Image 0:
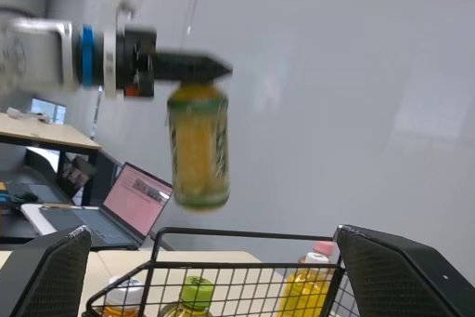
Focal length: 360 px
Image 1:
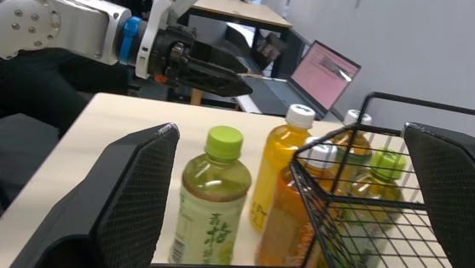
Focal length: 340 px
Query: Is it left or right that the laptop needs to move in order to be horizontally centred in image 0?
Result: right
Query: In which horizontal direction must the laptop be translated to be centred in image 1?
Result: left
